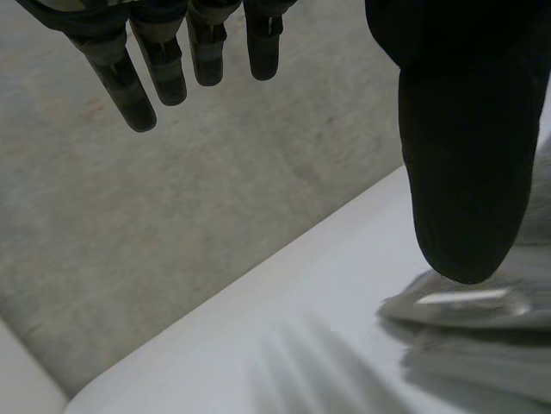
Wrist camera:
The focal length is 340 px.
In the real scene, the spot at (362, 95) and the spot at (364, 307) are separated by 51.7cm, point to point.
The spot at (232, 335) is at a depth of 45.0cm.
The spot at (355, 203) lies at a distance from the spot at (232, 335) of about 35.6cm.
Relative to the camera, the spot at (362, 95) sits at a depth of 71.5cm.
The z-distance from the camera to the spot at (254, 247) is 67.4cm.
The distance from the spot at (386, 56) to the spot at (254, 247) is 49.8cm.
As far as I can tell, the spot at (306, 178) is 69.4cm from the camera.
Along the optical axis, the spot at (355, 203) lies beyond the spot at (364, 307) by 33.2cm.
